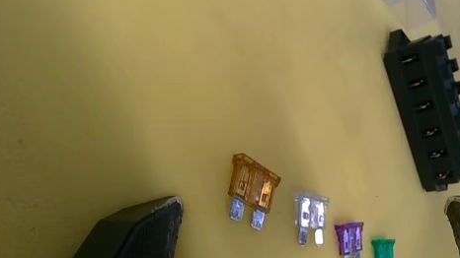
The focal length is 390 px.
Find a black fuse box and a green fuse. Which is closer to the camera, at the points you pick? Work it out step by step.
Black fuse box: at (421, 69), depth: about 23.1 cm
Green fuse: at (383, 246), depth: about 18.0 cm
Depths: 18.0 < 23.1
Closer to the camera: green fuse
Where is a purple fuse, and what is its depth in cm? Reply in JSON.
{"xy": [350, 231], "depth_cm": 15.7}
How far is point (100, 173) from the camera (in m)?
0.084
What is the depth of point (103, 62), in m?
0.088
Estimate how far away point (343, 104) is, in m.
0.181
